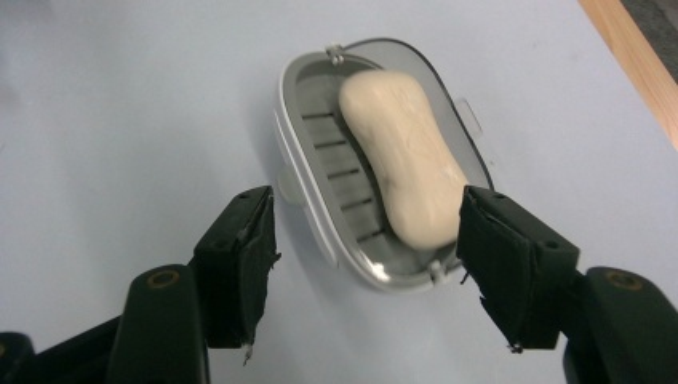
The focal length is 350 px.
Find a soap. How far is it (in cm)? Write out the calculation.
Pixel: (384, 106)
Endpoints: (371, 70), (446, 243)
Apparent span = √((446 - 371)² + (243 - 70)²) = 189 px
True span ≈ 9.2 cm
Depth = focal length · true span / apparent span = 350 · 9.2 / 189 = 17.0 cm
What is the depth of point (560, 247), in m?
0.068
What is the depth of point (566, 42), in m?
0.256
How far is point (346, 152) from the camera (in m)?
0.175
